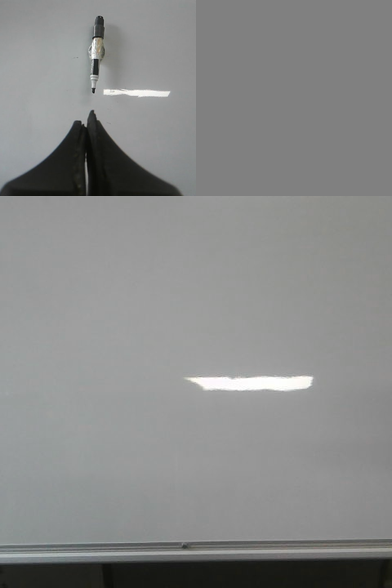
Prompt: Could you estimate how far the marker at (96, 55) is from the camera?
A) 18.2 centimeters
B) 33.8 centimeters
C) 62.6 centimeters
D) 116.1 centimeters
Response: B

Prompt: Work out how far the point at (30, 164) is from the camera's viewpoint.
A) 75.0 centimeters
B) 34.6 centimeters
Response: B

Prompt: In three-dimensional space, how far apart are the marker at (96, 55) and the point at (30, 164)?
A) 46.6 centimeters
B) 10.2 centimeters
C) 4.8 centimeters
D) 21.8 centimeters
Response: D

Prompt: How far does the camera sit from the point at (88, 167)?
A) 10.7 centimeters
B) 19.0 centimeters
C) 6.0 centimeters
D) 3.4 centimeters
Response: A

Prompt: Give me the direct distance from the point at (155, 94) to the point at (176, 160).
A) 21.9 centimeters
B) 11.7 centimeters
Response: B

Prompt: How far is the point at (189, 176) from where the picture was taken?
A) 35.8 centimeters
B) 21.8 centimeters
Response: A

